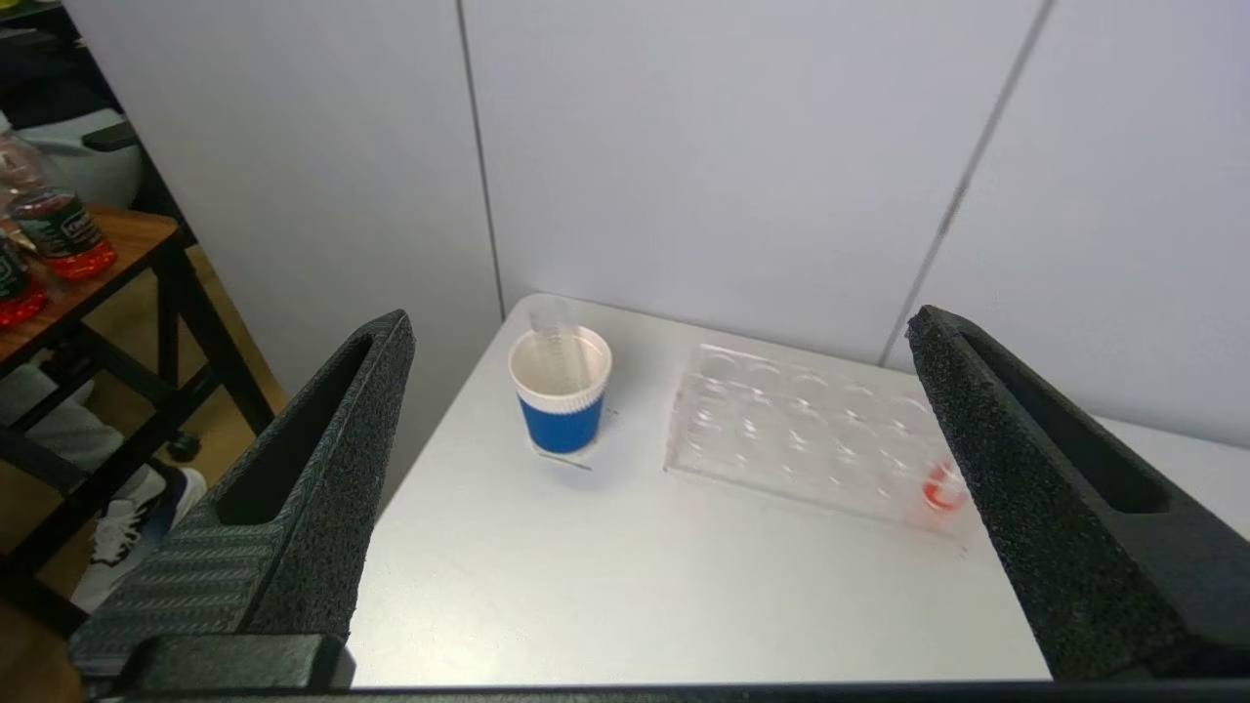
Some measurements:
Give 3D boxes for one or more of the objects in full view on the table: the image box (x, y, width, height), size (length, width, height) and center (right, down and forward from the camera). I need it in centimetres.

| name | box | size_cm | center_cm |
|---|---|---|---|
| blue and white cup | [509, 326, 103, 128] | [7.9, 7.1, 9.3] | [-5.4, 4.5, 52.7] |

